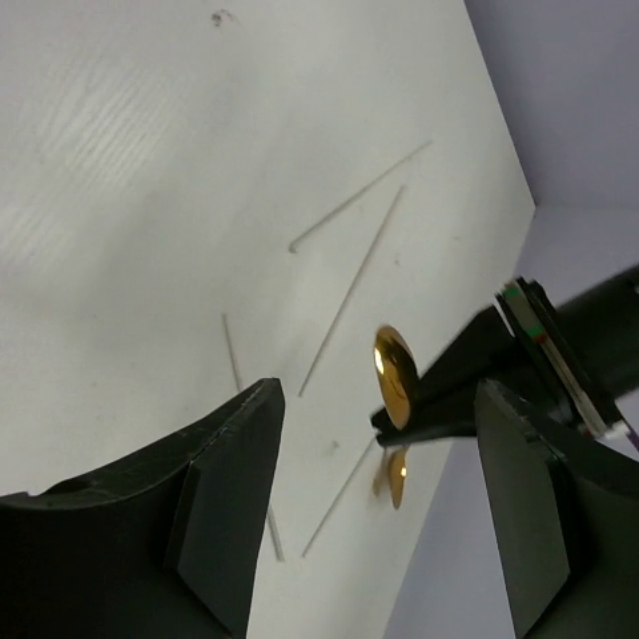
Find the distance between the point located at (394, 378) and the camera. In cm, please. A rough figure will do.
22 centimeters

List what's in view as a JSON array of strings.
["black gripper fingers", "second black gripper or arm", "shiny gold spoon-like object", "thin pale sticks or lines", "white surface", "pale wall or background"]

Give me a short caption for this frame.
Robot grippers above a white surface

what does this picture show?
A wrist camera view past two dark gripper fingers, with another black gripper at the right by a shiny gold spoon-like object, over a white surface with a few thin pale sticks or lines on it.

